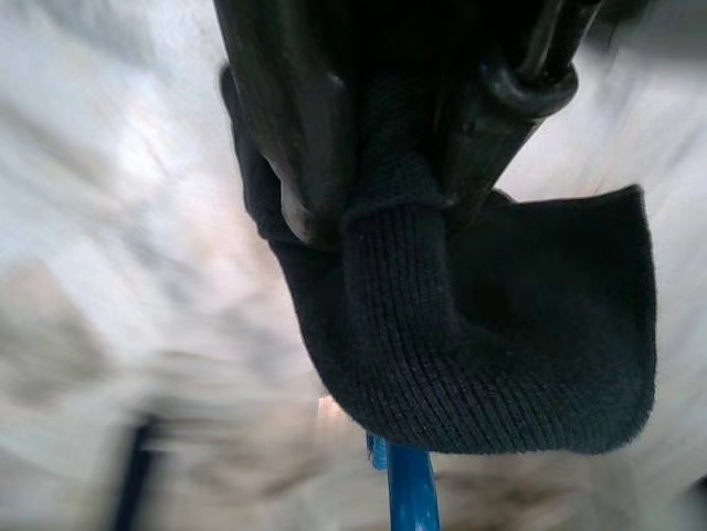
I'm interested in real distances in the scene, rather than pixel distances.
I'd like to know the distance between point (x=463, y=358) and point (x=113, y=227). 0.860 metres.
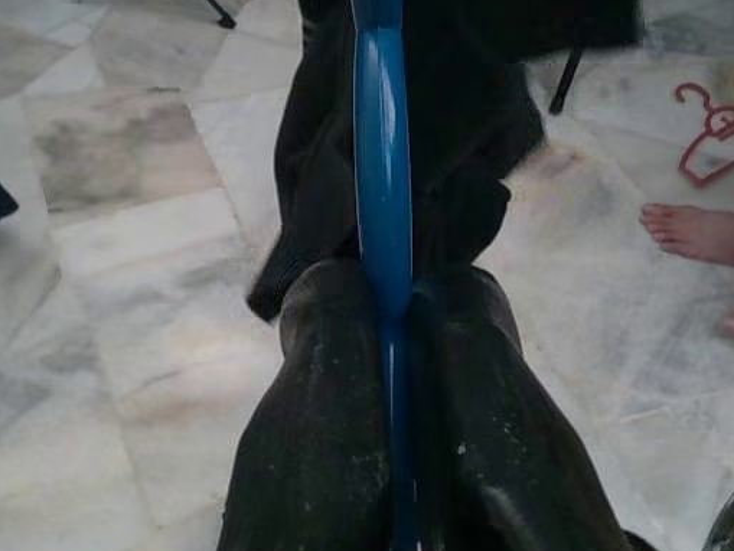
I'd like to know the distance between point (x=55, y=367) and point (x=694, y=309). 0.951 metres.
